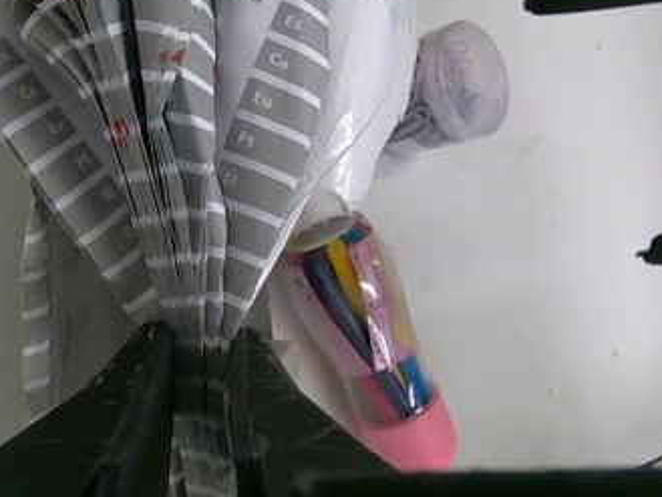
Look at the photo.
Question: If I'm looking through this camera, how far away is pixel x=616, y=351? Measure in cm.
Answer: 58.8 cm

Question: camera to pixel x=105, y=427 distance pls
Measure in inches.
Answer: 3.6 in

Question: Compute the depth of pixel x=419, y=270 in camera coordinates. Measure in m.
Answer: 0.442 m

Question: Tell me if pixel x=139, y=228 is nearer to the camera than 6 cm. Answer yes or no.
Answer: no

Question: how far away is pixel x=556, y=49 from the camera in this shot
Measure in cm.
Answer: 57.7 cm

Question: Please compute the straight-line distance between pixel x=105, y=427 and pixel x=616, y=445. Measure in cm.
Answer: 54.4 cm

